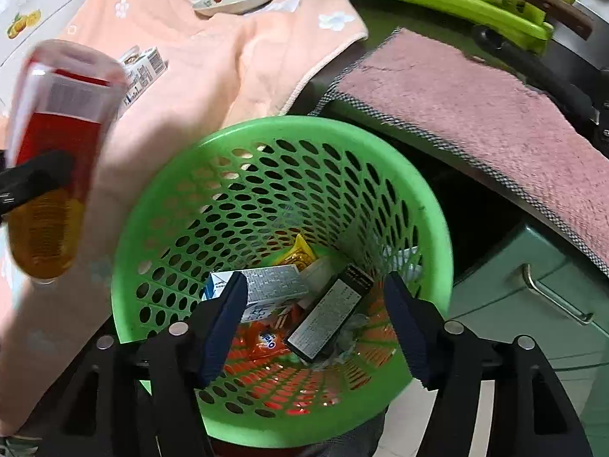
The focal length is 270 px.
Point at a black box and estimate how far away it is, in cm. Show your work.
Pixel: (329, 315)
Edges: (316, 302), (344, 324)
Size in the image = sqrt((344 - 316)^2 + (324 - 302)^2) = 36 px
Actual size: about 4.0 cm
Depth = focal length * actual size / size in the image = 270 * 4.0 / 36 = 30.0 cm
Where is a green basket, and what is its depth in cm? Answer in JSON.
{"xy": [436, 226], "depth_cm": 16.5}
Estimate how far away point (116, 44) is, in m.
0.35
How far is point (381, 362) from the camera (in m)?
0.16
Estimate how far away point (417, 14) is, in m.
0.29
